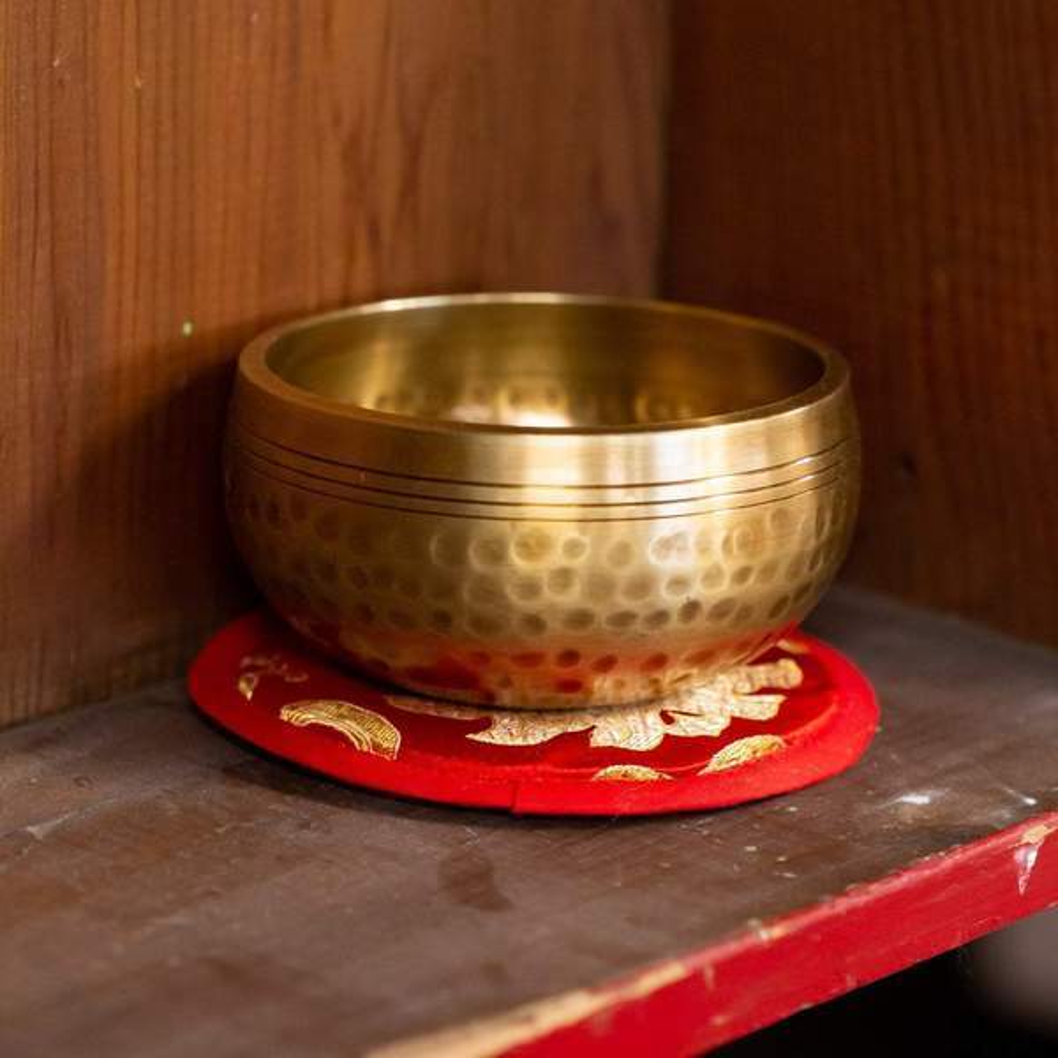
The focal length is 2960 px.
[request] Guess the length of the red circular mat. (in inches)
[reply] 5.2 inches
[request] What does the bowl rim measure lengthwise, in inches?
[reply] 4.8 inches
[request] The brass singing bowl seen at [543, 491], length end to end, in inches?
[reply] 4.8 inches
[request] depth of the brass singing bowl seen at [543, 491]
(in inches)
[reply] 21.8 inches
